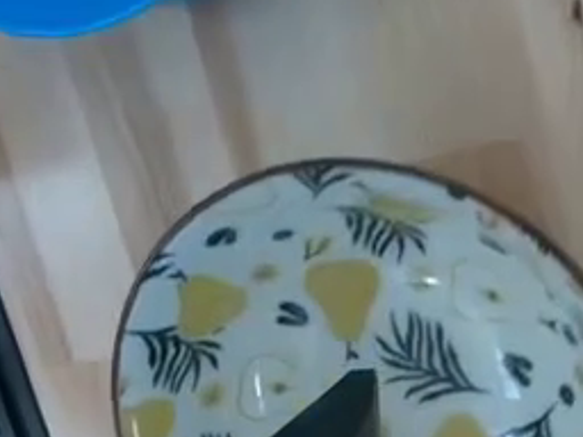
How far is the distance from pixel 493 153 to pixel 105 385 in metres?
0.151

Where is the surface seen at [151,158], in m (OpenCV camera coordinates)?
(-0.039, -0.017, 0.228)

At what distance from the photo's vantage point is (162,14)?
0.706 ft

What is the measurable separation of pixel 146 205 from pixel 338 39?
3.09 inches

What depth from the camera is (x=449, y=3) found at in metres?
0.181

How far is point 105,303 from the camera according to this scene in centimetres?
24.7

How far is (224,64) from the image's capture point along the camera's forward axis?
0.210m

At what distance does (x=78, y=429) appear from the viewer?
266mm

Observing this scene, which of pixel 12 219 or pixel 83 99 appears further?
pixel 12 219

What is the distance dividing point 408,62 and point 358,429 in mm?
124

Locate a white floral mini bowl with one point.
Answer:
(367,312)

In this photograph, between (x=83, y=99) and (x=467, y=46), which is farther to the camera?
(x=83, y=99)

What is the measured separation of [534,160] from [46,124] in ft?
0.481

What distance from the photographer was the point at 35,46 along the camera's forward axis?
0.770ft

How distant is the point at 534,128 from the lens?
0.582 ft

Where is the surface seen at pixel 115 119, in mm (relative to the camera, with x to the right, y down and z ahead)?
(-50, -28, 230)

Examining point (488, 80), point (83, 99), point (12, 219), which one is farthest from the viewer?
point (12, 219)

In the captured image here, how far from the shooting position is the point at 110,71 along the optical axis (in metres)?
0.227
